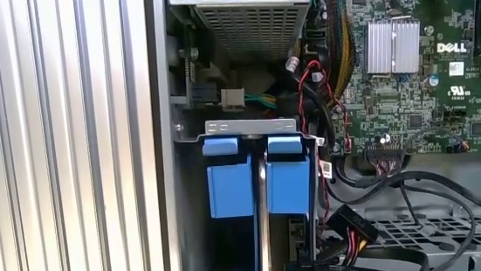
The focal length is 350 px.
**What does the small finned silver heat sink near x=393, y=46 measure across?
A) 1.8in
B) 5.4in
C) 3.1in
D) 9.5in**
A

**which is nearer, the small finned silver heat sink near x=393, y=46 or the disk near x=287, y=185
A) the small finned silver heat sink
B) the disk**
B

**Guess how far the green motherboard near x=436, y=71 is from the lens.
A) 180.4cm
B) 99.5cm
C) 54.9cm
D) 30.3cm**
D

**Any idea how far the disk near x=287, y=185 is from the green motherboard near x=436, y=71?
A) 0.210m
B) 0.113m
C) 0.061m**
A

